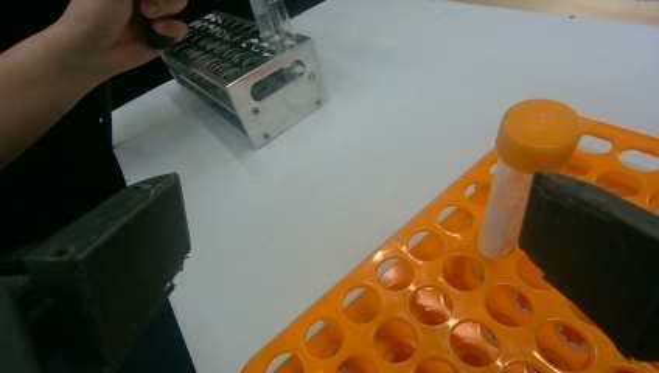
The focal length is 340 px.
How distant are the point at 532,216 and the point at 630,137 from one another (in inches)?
6.21

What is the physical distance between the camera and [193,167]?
1.170ft

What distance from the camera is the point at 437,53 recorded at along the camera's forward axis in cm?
39.4

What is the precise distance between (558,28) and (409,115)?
0.207 meters

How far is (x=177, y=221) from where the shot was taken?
0.272 feet

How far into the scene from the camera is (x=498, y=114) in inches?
11.71

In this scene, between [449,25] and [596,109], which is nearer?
[596,109]

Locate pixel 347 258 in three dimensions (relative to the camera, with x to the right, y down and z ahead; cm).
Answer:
(1.3, 5.0, 23.4)

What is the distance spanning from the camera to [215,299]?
238 millimetres

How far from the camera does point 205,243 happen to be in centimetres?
27.7

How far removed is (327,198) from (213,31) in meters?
0.288

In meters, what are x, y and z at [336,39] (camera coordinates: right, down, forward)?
(0.011, -0.213, 0.490)

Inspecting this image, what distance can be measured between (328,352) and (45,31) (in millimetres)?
378

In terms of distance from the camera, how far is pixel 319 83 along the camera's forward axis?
1.176 feet

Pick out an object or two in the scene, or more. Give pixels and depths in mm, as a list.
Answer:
- orange rack (434, 310): 153 mm

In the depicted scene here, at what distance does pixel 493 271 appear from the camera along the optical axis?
6.00 inches

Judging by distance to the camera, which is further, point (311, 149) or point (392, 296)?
point (311, 149)

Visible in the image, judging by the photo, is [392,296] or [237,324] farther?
[237,324]
